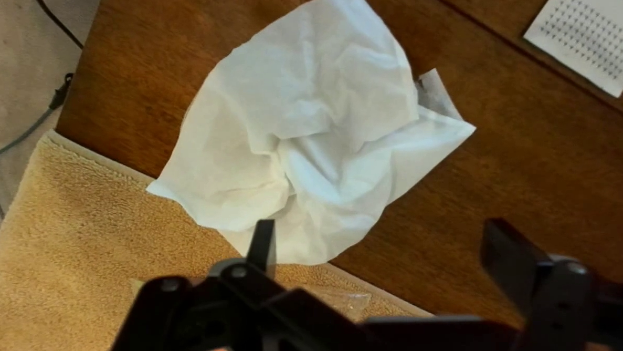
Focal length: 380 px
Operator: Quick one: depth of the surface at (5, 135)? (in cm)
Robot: 111.0 cm
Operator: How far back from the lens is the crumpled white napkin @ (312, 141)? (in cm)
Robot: 20.9 cm
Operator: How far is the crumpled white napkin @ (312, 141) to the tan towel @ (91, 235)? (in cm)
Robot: 18.0 cm
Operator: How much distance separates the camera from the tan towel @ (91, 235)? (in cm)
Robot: 27.2 cm
